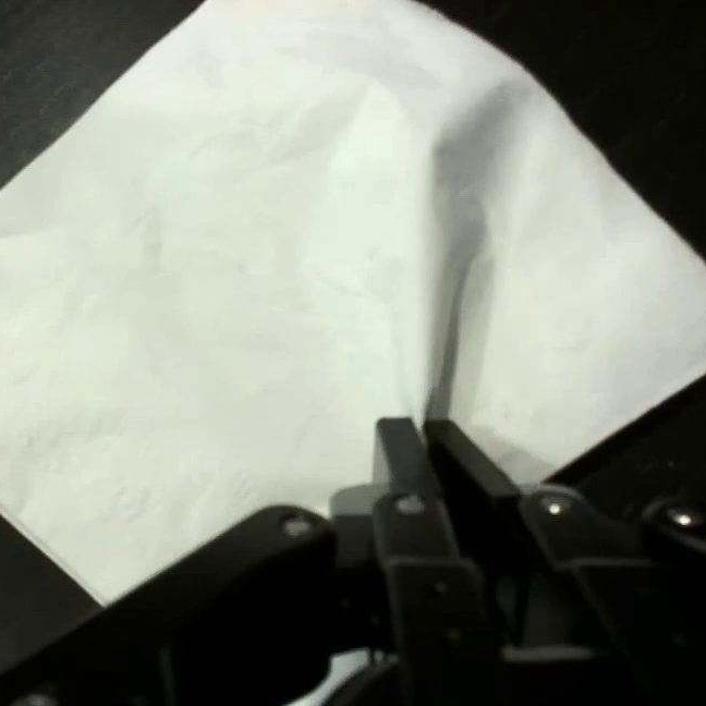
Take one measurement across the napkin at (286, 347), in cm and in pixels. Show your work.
True size: about 16.4 cm
Endpoints: (56, 562), (553, 99)
Size in the image = sqrt((553 - 56)^2 + (562 - 99)^2) = 679 px
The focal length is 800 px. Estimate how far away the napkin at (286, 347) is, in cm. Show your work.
Distance from the camera = focal length * true size / size in the image = 800 * 16.4 / 679 = 19.3 cm
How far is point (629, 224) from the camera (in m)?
0.19
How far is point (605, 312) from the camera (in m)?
0.18
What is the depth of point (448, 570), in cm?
10.4
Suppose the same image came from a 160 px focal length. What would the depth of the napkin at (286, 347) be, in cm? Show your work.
Distance from the camera = focal length * true size / size in the image = 160 * 16.4 / 679 = 3.9 cm
